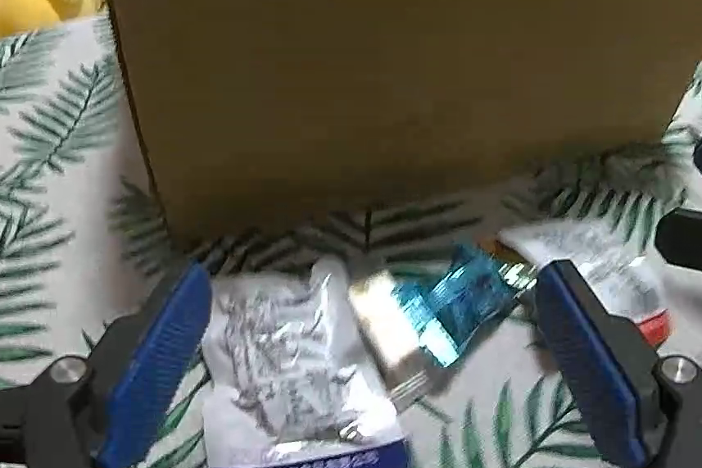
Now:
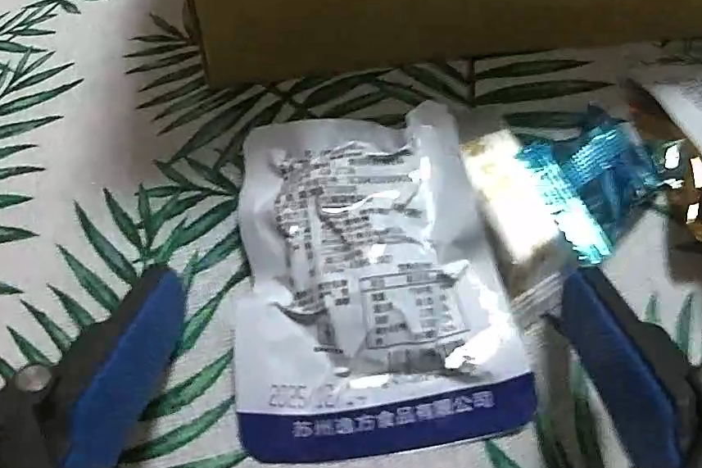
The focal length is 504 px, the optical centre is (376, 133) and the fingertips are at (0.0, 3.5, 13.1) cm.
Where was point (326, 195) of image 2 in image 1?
[257, 327]
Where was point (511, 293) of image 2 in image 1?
[388, 386]
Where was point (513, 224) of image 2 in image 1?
[386, 341]
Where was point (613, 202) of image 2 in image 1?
[460, 321]
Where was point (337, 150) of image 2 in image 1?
[264, 296]
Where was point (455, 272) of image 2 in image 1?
[346, 374]
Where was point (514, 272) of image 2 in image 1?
[388, 373]
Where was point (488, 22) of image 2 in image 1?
[390, 174]
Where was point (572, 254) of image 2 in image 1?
[431, 359]
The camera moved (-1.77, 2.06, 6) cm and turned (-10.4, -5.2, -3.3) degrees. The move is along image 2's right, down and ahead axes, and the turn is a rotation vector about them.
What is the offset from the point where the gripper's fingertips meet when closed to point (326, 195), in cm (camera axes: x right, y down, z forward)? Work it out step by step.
Same point in image 1: (257, 327)
Lens distortion: too large to triangulate
Estimated depth ≈ 11.8 cm
Right of the camera = (x − centre x) × depth / focal length = (326 − 376) × 11.8 / 504 = -1.2 cm
Down from the camera = (y − centre y) × depth / focal length = (195 − 133) × 11.8 / 504 = 1.5 cm
From the fingertips = (right, down, depth) − fingertips = (-1.2, 1.5, 11.8) − (0.0, 3.5, 13.1) = (-1.2, -2.0, -1.3) cm
Would closing now pinch that exact spot? no
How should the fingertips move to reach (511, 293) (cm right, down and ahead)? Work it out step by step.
Same point in image 1: (388, 386)
Lens distortion: too large to triangulate
Estimated depth ≈ 12.1 cm
Right of the camera ≈ 3.5 cm
Down from the camera ≈ 4.1 cm
From the fingertips = (right, down, depth) − fingertips = (3.5, 4.1, 12.1) − (0.0, 3.5, 13.1) = (3.5, 0.6, -1.0) cm
Would closing now pinch that exact spot? maybe
